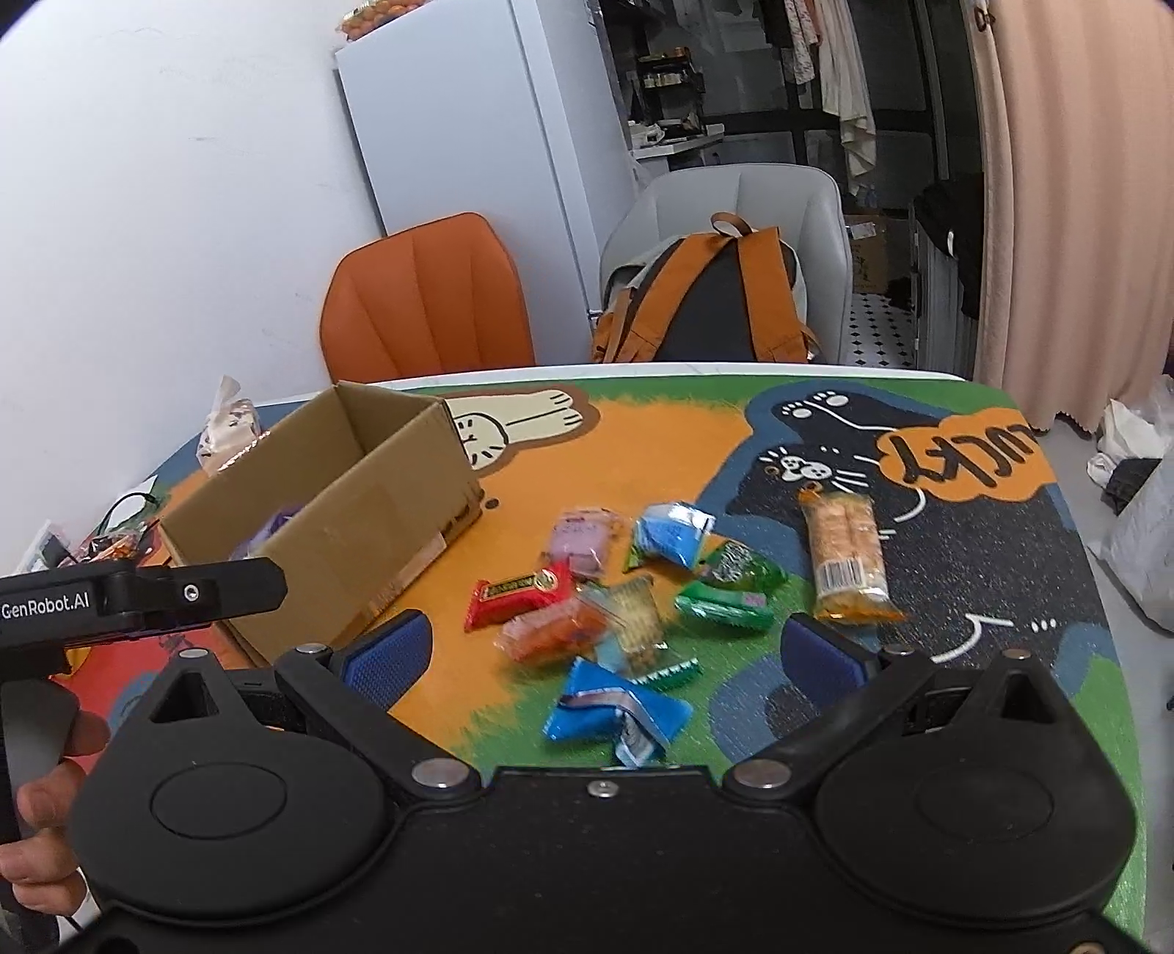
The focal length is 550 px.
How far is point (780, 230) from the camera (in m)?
0.79
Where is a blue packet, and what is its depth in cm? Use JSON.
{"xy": [670, 531], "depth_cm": 32.0}
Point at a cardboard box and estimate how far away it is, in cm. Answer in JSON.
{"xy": [376, 472], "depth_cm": 32.0}
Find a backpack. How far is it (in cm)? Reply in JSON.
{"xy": [715, 296], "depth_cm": 77.3}
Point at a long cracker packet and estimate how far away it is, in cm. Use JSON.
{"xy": [841, 525], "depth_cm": 29.4}
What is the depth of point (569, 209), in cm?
107.4
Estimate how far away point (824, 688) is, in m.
0.10
